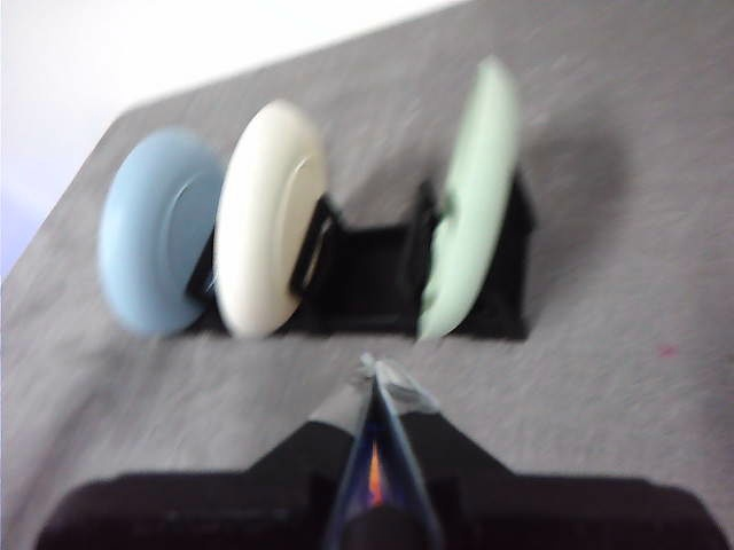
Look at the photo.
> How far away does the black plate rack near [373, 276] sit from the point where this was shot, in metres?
~0.489 m
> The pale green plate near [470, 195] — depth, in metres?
~0.268 m
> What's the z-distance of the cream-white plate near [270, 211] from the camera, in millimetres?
~361 mm
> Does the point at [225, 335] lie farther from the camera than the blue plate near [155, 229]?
yes
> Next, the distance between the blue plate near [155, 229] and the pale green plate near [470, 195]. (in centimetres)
~28.9 cm
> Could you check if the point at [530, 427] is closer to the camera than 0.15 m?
no
